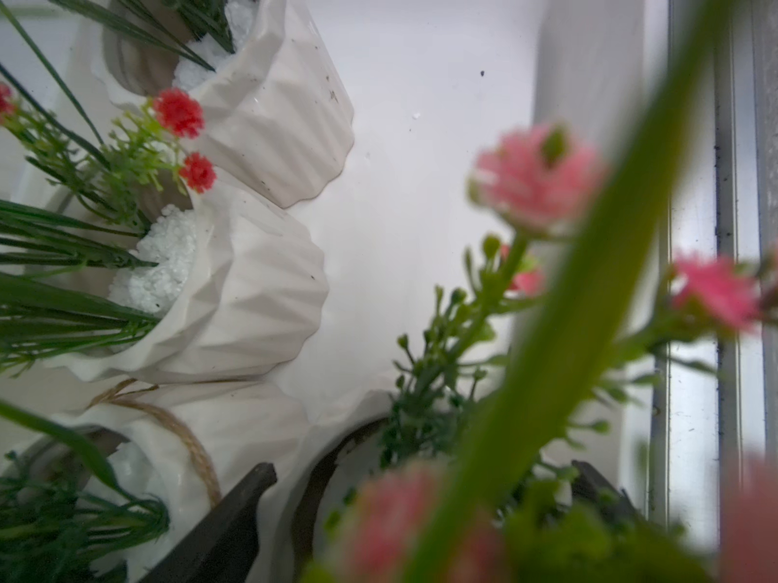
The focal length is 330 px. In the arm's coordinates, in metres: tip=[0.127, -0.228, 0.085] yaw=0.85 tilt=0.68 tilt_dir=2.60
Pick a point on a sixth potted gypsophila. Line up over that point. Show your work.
Sixth potted gypsophila: pixel (224, 258)
Going straight down, the gripper lands at: (438, 429)
Error right in the picture ≈ -0.065 m
Error up in the picture ≈ 0.064 m
Picture right, in the arm's axes = (cos(yaw), sin(yaw)) = (cos(0.85), sin(0.85)) = (0.660, 0.751)
Picture up, in the arm's axes = (-sin(yaw), cos(yaw)) = (-0.751, 0.660)
Move = error right × picture right + error up × picture up = -0.065 × (0.660, 0.751) + 0.064 × (-0.751, 0.660) = (-0.091, -0.007) m
Goal = tip + move = (0.127, -0.228) + (-0.091, -0.007) = (0.036, -0.235) m
Length of the move = √((-0.091)² + (-0.007)²) = 0.091 m
Lined up already (within 0.02 m)? 0.091 ≥ 0.02, so no
